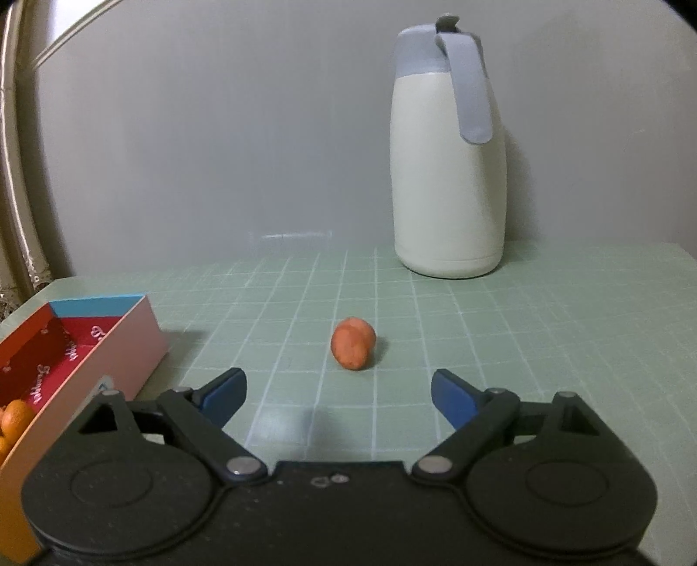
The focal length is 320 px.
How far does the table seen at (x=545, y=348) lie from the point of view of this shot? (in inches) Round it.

8in

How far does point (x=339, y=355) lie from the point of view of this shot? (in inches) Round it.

9in

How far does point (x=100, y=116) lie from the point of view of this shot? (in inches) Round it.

16in

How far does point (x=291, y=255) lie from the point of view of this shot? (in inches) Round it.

17in

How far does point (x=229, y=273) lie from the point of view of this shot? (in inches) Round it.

16in

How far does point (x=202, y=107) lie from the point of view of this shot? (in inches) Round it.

15in

